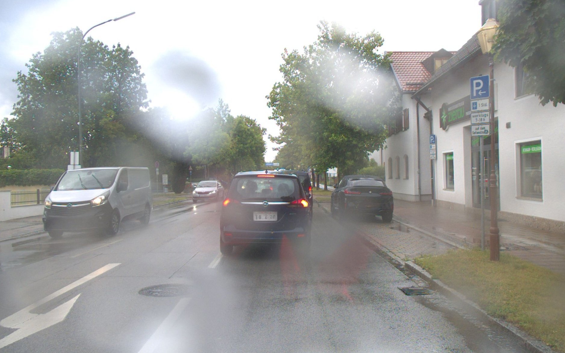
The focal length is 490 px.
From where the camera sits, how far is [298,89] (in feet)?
97.6

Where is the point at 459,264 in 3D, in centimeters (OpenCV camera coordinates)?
(291, 138, 794)

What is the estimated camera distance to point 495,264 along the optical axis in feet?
26.4

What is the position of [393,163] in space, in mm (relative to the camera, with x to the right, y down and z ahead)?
(7885, -916, 34391)

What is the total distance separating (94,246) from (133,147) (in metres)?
21.2

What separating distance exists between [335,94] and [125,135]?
45.3ft

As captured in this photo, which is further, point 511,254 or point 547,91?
point 511,254

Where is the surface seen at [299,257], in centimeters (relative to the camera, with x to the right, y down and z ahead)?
(32, 144, 902)

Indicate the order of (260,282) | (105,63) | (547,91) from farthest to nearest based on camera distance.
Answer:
(105,63)
(260,282)
(547,91)

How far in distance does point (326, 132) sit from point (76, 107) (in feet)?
50.5

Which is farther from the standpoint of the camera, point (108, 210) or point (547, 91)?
point (108, 210)

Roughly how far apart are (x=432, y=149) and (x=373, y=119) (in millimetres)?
5310

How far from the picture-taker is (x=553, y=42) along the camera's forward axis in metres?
5.43

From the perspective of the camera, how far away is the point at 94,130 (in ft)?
102

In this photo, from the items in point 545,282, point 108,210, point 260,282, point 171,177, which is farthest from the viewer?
point 171,177

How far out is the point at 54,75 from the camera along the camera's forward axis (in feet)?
101

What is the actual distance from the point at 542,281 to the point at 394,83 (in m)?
28.3

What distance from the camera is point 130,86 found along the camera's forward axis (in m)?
34.1

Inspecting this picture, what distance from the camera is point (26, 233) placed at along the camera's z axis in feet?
11.5

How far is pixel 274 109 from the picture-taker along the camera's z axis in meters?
35.6

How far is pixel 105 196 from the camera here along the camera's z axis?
46.0 feet

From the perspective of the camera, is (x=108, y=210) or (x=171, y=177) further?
(x=171, y=177)

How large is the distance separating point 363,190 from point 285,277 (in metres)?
8.68
